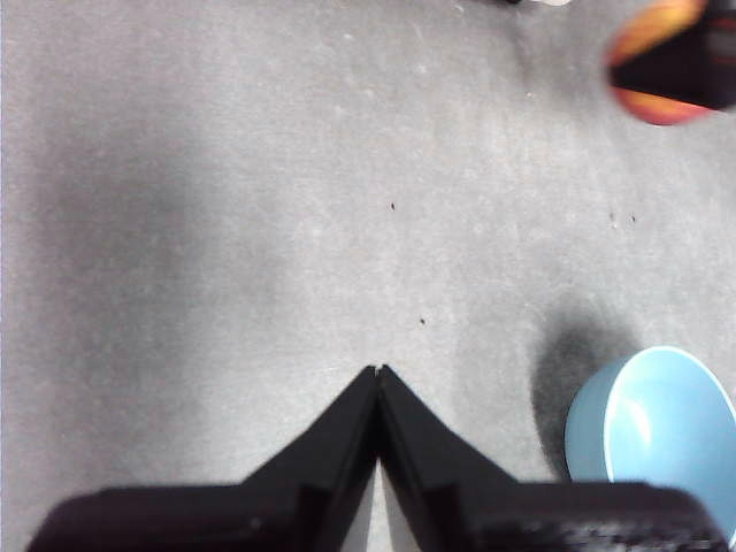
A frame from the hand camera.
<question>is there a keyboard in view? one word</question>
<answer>No</answer>
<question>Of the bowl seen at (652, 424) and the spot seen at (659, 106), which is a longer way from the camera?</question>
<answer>That's the bowl.</answer>
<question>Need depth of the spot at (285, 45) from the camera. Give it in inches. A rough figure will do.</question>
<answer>Somewhere near 13in.</answer>
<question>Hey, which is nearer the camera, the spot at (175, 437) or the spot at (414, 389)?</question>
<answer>The spot at (175, 437) is nearer.</answer>
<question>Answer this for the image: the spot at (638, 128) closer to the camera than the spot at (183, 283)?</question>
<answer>No</answer>
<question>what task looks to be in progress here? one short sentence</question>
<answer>It looks like items are being picked up and put in a container.</answer>
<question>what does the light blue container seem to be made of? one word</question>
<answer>Plastic</answer>
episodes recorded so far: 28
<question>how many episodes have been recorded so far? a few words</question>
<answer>28 episodes</answer>
